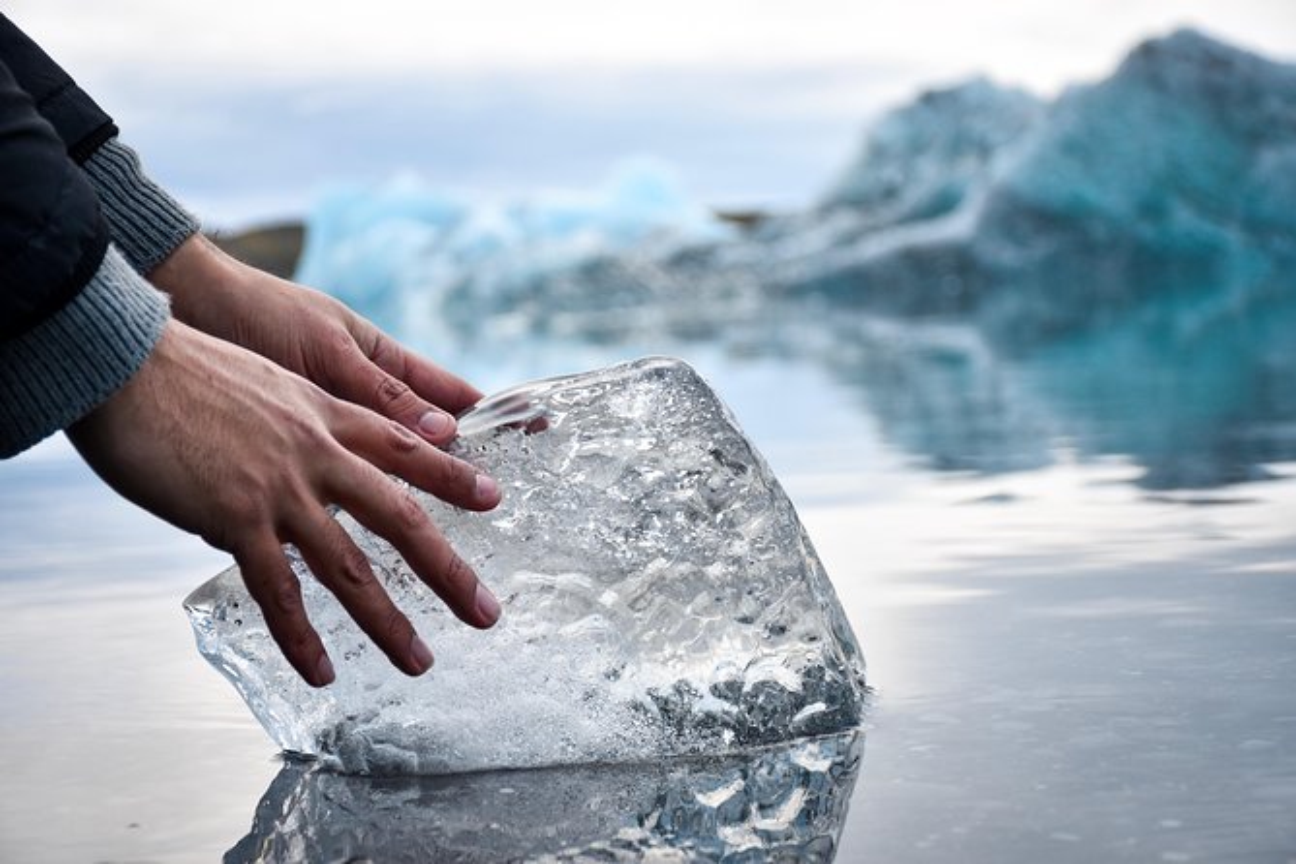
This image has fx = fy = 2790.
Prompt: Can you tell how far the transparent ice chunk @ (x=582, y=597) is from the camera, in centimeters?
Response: roughly 106.0 cm

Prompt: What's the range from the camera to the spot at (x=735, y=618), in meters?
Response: roughly 1.064 m

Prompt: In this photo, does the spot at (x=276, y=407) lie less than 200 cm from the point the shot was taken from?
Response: yep

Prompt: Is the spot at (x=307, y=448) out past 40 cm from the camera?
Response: yep

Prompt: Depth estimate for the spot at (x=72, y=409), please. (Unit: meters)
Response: roughly 0.867 m

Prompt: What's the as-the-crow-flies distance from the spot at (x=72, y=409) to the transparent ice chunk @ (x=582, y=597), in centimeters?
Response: roughly 25.6 cm

